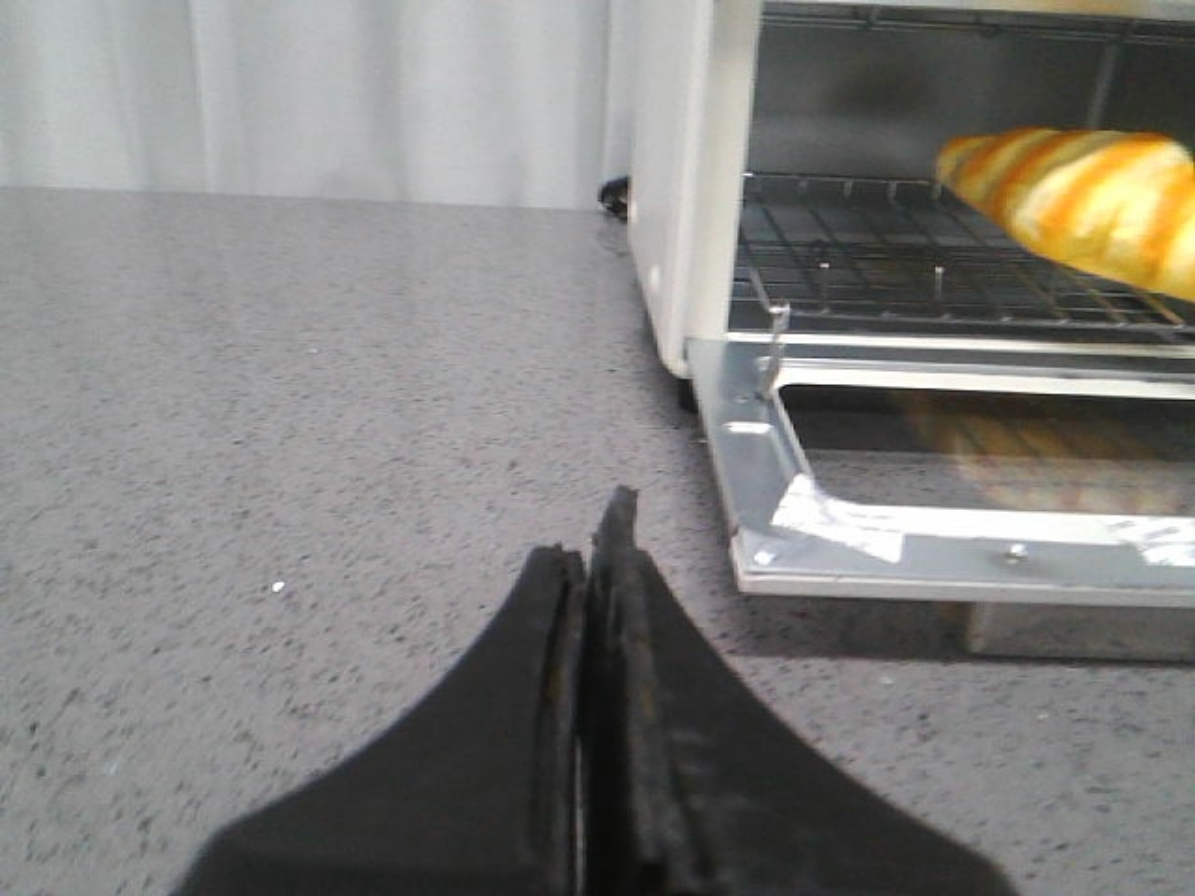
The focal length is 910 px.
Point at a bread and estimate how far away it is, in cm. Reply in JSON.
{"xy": [1096, 200], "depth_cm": 37.7}
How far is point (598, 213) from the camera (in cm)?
76.3
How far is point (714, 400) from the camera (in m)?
0.351
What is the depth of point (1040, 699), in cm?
27.1
